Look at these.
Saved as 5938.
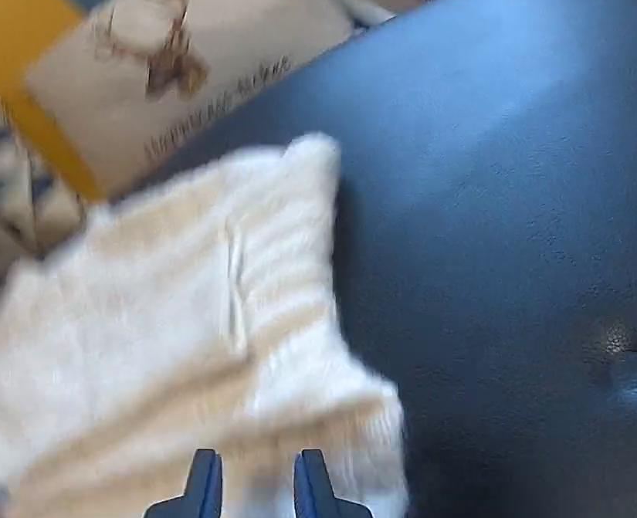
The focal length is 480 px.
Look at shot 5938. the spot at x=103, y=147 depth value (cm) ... 71
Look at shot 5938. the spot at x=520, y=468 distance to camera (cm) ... 12
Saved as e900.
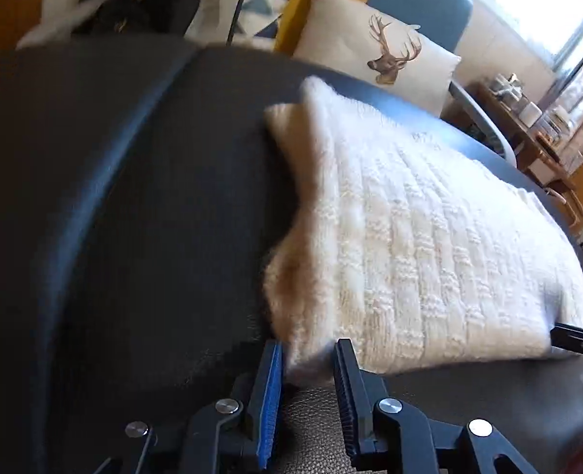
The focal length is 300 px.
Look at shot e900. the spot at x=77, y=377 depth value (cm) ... 10
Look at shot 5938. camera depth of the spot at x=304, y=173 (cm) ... 21
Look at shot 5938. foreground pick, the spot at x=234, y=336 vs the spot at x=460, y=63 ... spot at x=234, y=336
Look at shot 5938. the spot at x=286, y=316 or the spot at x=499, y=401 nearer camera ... spot at x=499, y=401
